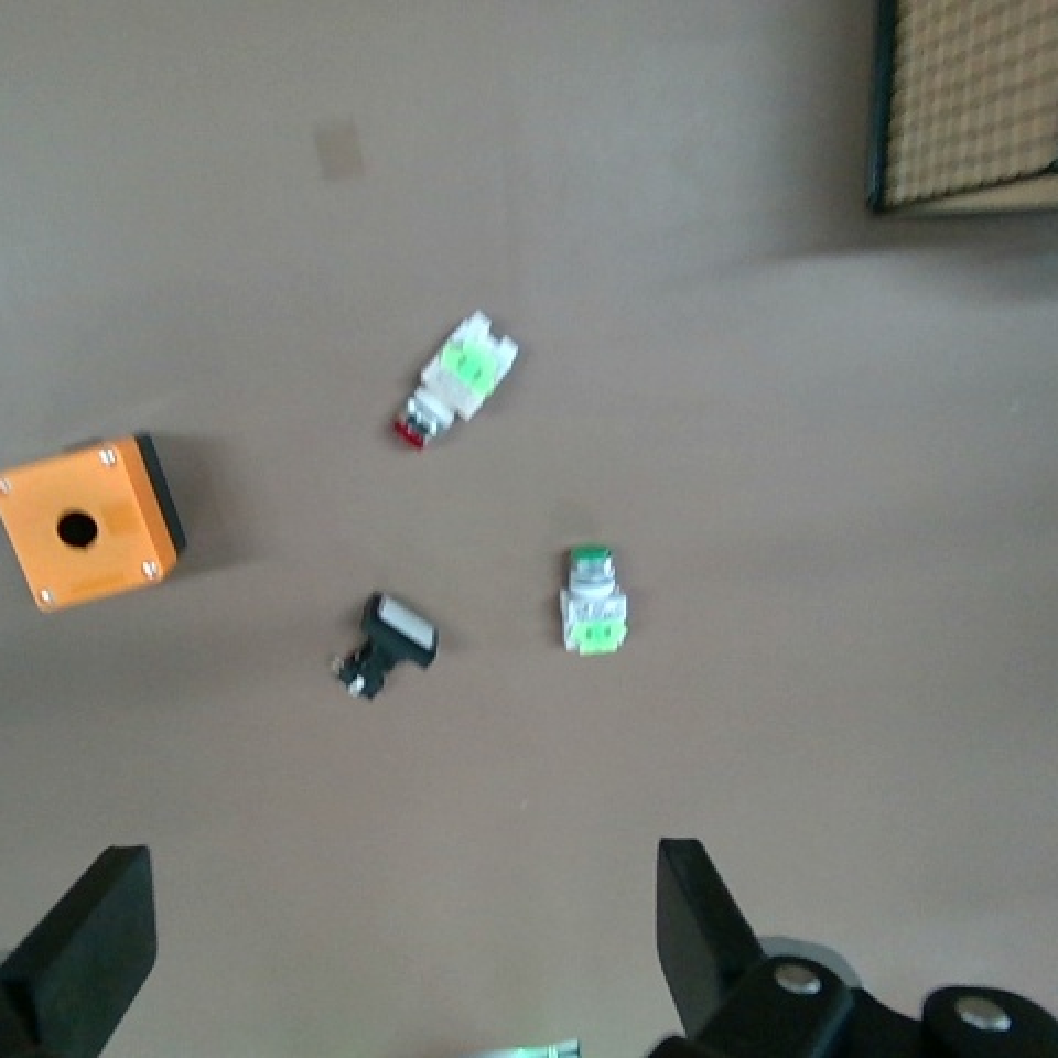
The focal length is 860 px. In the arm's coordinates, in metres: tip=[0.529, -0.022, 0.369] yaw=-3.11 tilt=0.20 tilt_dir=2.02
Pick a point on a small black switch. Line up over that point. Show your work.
Small black switch: pixel (389, 640)
Where the gripper would land: (397, 479)
Offset right in the picture ≈ -0.010 m
Offset up in the picture ≈ -0.093 m
Picture right, in the arm's axes = (cos(yaw), sin(yaw)) = (cos(-3.11), sin(-3.11)) = (-1.000, -0.032)
Picture up, in the arm's axes = (-sin(yaw), cos(yaw)) = (0.032, -1.000)
Move = offset right × picture right + offset up × picture up = -0.010 × (-1.000, -0.032) + (-0.093) × (0.032, -1.000) = (0.007, 0.093) m
New position = tip + move = (0.529, -0.022) + (0.007, 0.093) = (0.536, 0.071) m
Length of the move = √(0.007² + 0.093²) = 0.093 m
Lined up before moving (within 0.02 m)? 0.093 ≥ 0.02, so no
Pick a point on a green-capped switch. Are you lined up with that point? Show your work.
Green-capped switch: pixel (589, 609)
Where the gripper would land: (397, 479)
Offset right in the picture ≈ 0.115 m
Offset up in the picture ≈ -0.083 m
Picture right, in the arm's axes = (cos(yaw), sin(yaw)) = (cos(-3.11), sin(-3.11)) = (-1.000, -0.032)
Picture up, in the arm's axes = (-sin(yaw), cos(yaw)) = (0.032, -1.000)
Move = offset right × picture right + offset up × picture up = 0.115 × (-1.000, -0.032) + (-0.083) × (0.032, -1.000) = (-0.118, 0.079) m
New position = tip + move = (0.529, -0.022) + (-0.118, 0.079) = (0.411, 0.057) m
Length of the move = √((-0.118)² + 0.079²) = 0.142 m
Lined up (within 0.02 m)? 0.142 ≥ 0.02, so no
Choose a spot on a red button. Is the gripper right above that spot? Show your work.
Red button: pixel (461, 380)
Where the gripper would land: (397, 479)
Offset right in the picture ≈ 0.039 m
Offset up in the picture ≈ 0.062 m
Picture right, in the arm's axes = (cos(yaw), sin(yaw)) = (cos(-3.11), sin(-3.11)) = (-1.000, -0.032)
Picture up, in the arm's axes = (-sin(yaw), cos(yaw)) = (0.032, -1.000)
Move = offset right × picture right + offset up × picture up = 0.039 × (-1.000, -0.032) + 0.062 × (0.032, -1.000) = (-0.037, -0.063) m
New position = tip + move = (0.529, -0.022) + (-0.037, -0.063) = (0.492, -0.085) m
Length of the move = √((-0.037)² + (-0.063)²) = 0.073 m
Lined up (within 0.02 m)? 0.073 ≥ 0.02, so no
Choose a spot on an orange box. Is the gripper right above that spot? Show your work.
Orange box: pixel (84, 523)
Where the gripper would land: (397, 479)
Offset right in the picture ≈ -0.170 m
Offset up in the picture ≈ -0.006 m
Picture right, in the arm's axes = (cos(yaw), sin(yaw)) = (cos(-3.11), sin(-3.11)) = (-1.000, -0.032)
Picture up, in the arm's axes = (-sin(yaw), cos(yaw)) = (0.032, -1.000)
Move = offset right × picture right + offset up × picture up = -0.170 × (-1.000, -0.032) + (-0.006) × (0.032, -1.000) = (0.170, 0.011) m
New position = tip + move = (0.529, -0.022) + (0.170, 0.011) = (0.699, -0.011) m
Length of the move = √(0.170² + 0.011²) = 0.170 m
Lined up (within 0.02 m)? 0.170 ≥ 0.02, so no
